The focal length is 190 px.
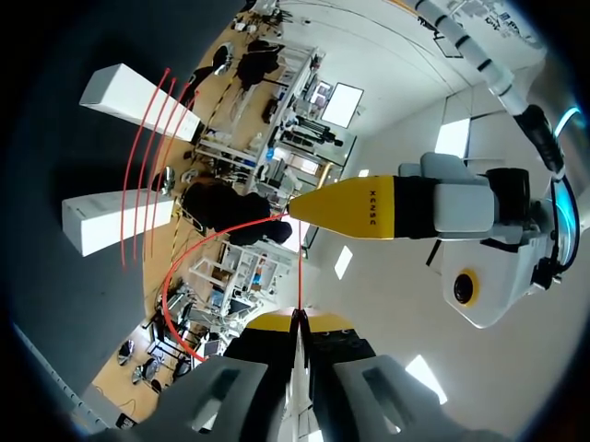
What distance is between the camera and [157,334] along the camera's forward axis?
1.856m

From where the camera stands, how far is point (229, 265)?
466.0 centimetres

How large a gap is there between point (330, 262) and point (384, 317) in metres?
2.659

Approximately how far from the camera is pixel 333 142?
3.930m

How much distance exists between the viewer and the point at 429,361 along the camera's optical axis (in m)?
1.047

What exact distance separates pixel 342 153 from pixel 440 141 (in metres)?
4.153

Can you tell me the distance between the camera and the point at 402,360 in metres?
1.335

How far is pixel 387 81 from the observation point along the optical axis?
2.279 metres

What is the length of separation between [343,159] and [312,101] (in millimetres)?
4057

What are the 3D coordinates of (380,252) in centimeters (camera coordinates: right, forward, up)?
(118.2, 266.6, -40.3)

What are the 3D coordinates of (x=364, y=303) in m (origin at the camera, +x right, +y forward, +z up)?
(0.921, 2.499, -1.110)

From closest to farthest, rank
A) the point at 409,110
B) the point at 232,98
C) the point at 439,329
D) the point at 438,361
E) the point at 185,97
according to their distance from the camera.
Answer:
the point at 185,97, the point at 438,361, the point at 439,329, the point at 232,98, the point at 409,110

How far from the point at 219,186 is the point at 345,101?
1793 mm

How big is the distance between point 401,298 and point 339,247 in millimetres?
2612

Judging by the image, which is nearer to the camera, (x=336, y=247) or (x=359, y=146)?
(x=336, y=247)

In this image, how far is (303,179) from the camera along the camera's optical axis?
237.29 inches

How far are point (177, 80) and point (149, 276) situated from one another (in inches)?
81.61

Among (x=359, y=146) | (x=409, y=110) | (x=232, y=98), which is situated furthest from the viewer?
(x=359, y=146)

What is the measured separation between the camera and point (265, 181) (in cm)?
310.1

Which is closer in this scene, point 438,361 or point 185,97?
point 185,97

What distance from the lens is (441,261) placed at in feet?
4.792

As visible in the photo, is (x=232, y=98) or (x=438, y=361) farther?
(x=232, y=98)

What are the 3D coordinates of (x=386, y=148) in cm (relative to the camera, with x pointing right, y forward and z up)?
(191.6, 374.5, 169.0)
